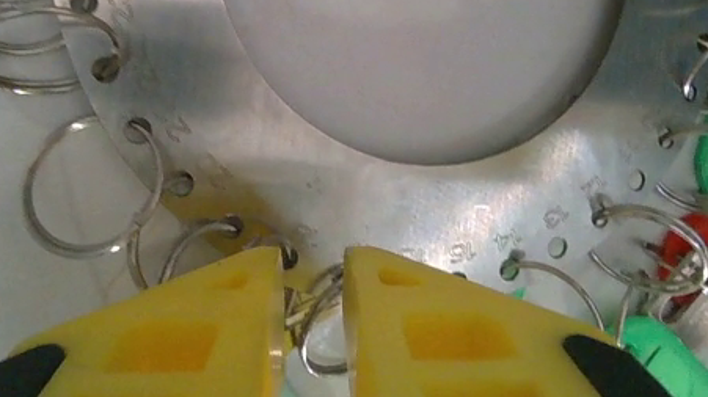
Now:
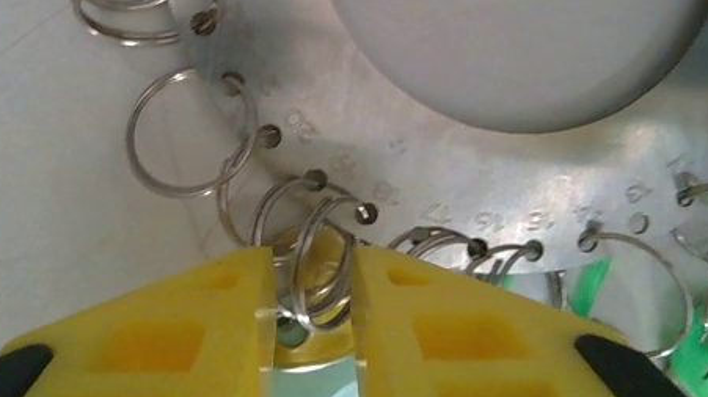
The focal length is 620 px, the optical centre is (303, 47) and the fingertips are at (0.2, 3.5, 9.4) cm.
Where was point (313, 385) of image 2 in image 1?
out of view
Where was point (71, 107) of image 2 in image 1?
out of view
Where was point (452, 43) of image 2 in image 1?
[366, 76]
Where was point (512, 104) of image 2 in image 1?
[427, 136]
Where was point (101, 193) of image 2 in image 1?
out of view
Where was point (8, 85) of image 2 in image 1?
out of view
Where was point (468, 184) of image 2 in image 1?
[388, 220]
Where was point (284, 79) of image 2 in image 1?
[194, 122]
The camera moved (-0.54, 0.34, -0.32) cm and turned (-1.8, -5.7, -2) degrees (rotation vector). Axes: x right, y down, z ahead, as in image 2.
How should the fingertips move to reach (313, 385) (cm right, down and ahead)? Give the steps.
Match in image 1: out of view, so can't triangulate
Depth ≈ 11.7 cm
Right of the camera = (x - centre x) * depth / focal length = (313 - 303) * 11.7 / 620 = 0.2 cm
Down from the camera = (y - centre y) * depth / focal length = (385 - 47) * 11.7 / 620 = 6.4 cm
From the fingertips = (right, down, depth) - fingertips = (0.2, 6.4, 11.7) - (0.2, 3.5, 9.4) = (0.0, 2.9, 2.3) cm
Would the fingertips close on that exact spot? no
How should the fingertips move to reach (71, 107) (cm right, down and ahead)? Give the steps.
Match in image 1: out of view, so can't triangulate
Depth ≈ 10.8 cm
Right of the camera = (x - centre x) * depth / focal length = (71 - 303) * 10.8 / 620 = -4.0 cm
Down from the camera = (y - centre y) * depth / focal length = (107 - 47) * 10.8 / 620 = 1.0 cm
From the fingertips = (right, down, depth) - fingertips = (-4.0, 1.0, 10.8) - (0.2, 3.5, 9.4) = (-4.2, -2.5, 1.4) cm
Would the fingertips close on that exact spot? no
